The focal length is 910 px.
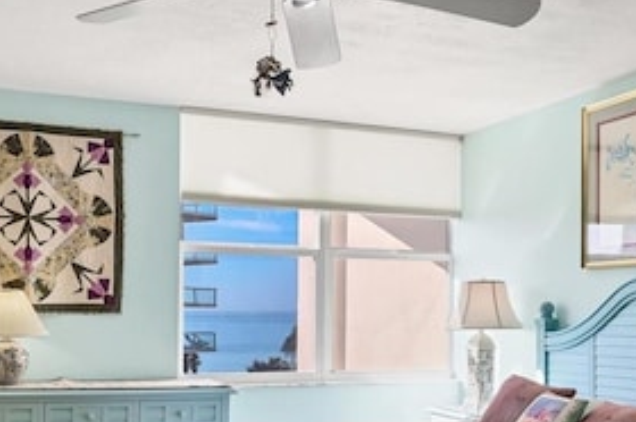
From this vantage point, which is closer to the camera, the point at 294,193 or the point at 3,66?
the point at 3,66

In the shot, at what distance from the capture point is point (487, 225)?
557 cm

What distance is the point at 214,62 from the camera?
429cm

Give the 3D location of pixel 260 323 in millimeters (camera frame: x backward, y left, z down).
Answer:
(-5465, 349, 682)

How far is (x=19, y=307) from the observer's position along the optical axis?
4450mm

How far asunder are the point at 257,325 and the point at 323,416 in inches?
27.1

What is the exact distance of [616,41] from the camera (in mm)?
3891

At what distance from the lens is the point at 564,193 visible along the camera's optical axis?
15.9 ft

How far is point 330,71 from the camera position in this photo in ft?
14.6

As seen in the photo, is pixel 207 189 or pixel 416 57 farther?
pixel 207 189

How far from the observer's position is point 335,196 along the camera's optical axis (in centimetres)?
559

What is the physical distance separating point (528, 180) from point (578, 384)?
1278mm

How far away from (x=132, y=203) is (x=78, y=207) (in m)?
0.30

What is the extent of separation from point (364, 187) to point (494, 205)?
80 cm

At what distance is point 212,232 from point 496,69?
77.3 inches

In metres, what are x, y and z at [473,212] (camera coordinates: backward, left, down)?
(-5.73, -0.98, 0.01)

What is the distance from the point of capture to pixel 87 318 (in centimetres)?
494

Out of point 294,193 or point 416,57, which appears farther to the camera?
point 294,193

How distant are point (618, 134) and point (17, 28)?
2.77 m

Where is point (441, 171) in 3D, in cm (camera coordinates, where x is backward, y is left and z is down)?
(-587, -79, -25)

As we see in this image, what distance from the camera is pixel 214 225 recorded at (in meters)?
5.41
